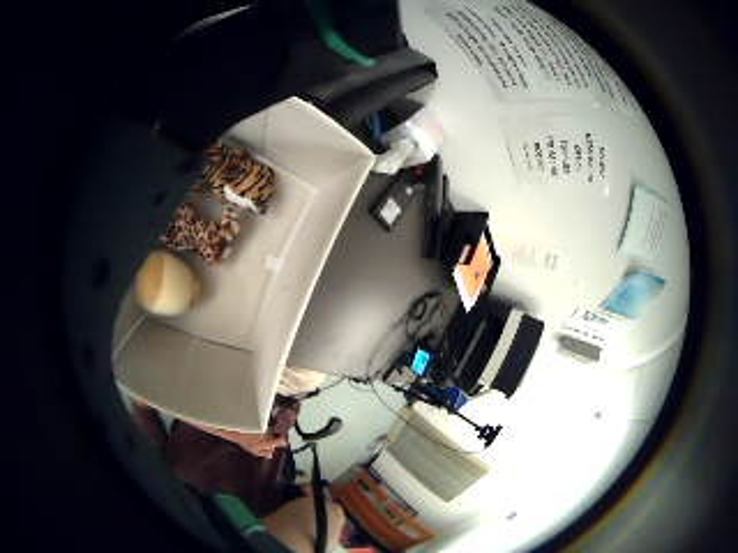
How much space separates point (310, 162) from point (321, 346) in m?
0.42

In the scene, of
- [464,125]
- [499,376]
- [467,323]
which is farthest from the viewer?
[467,323]

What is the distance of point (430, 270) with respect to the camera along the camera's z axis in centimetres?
62.2

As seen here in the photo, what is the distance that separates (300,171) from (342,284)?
271mm

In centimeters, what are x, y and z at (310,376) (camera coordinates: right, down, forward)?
(-23.6, 40.6, 54.8)

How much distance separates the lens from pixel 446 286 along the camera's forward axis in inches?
27.88

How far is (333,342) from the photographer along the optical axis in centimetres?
43.7

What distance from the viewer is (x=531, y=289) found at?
0.78 m

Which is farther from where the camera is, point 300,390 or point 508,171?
point 300,390

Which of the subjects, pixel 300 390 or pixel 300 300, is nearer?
pixel 300 300

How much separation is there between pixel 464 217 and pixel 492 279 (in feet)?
1.16

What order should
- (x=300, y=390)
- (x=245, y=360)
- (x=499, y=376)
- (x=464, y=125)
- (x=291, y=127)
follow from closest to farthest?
(x=291, y=127)
(x=245, y=360)
(x=464, y=125)
(x=300, y=390)
(x=499, y=376)

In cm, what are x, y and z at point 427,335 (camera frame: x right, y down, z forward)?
(22.5, 29.2, 68.9)

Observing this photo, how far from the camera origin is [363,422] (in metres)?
1.61

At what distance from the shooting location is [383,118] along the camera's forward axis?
371 millimetres

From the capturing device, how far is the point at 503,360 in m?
0.78

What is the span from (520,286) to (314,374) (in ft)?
3.82

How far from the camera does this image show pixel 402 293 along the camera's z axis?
1.832 feet

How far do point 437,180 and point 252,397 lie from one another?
0.69m

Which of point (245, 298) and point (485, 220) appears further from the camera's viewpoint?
point (485, 220)

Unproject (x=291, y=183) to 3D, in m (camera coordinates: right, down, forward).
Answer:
(-0.165, -0.166, 0.305)

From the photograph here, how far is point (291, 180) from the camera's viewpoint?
11.94 inches

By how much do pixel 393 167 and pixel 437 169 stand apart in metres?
0.24
